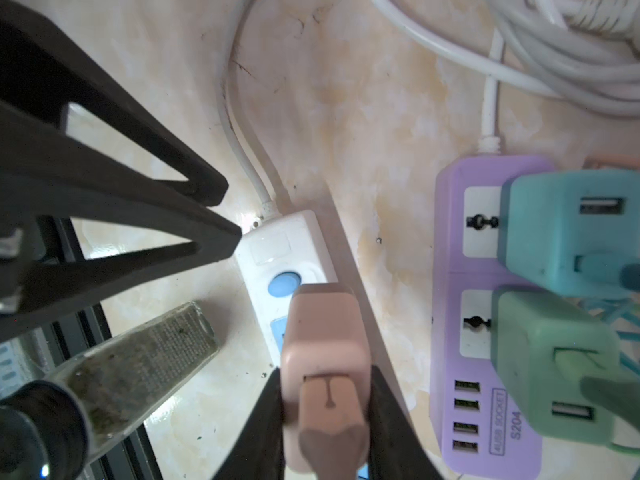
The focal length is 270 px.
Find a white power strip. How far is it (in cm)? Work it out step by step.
Location: (282, 252)
Endpoints: (251, 300), (334, 272)
Size in pixels = sqrt((334 - 251)^2 + (300 - 272)^2) = 88 px
Actual size ≈ 5.4 cm
Depth = focal length * actual size / size in pixels = 270 * 5.4 / 88 = 16.6 cm
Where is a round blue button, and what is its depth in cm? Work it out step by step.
Location: (287, 281)
Endpoints: (274, 296), (294, 272)
Size in pixels = sqrt((294 - 274)^2 + (296 - 272)^2) = 31 px
Actual size ≈ 1.8 cm
Depth = focal length * actual size / size in pixels = 270 * 1.8 / 31 = 15.7 cm
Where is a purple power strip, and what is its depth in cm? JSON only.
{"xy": [506, 457], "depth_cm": 14.1}
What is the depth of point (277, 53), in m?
0.182
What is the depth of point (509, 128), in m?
0.159
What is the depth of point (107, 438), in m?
0.120
